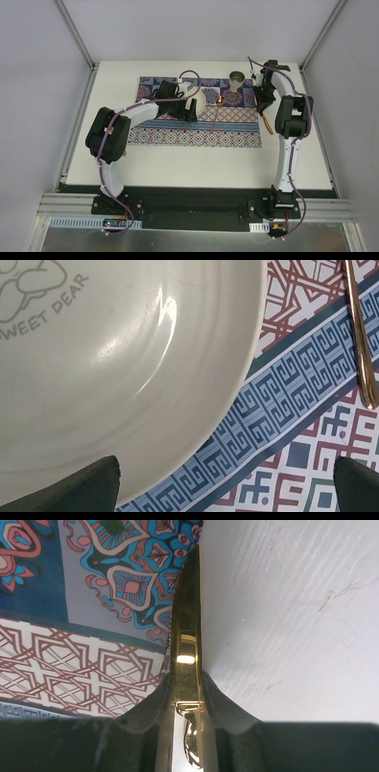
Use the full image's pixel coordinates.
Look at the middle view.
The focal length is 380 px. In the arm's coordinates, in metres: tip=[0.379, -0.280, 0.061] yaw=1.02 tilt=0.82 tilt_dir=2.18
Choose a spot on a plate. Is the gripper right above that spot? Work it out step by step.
Plate: pixel (112, 349)
Spot straight below the gripper: (190, 443)
Error right in the picture ≈ -0.036 m
Error up in the picture ≈ 0.046 m
Picture right, in the arm's axes = (cos(yaw), sin(yaw)) = (cos(1.02), sin(1.02)) = (0.523, 0.852)
Picture up, in the arm's axes = (-sin(yaw), cos(yaw)) = (-0.852, 0.523)
Move = error right * picture right + error up * picture up = -0.036 * (0.523, 0.852) + 0.046 * (-0.852, 0.523) = (-0.058, -0.007) m
New position = tip + move = (0.379, -0.280) + (-0.058, -0.007) = (0.321, -0.287) m
Length of the move = sqrt((-0.058)^2 + (-0.007)^2) = 0.058 m
Lined up (within 0.02 m)? 0.058 >= 0.02, so no
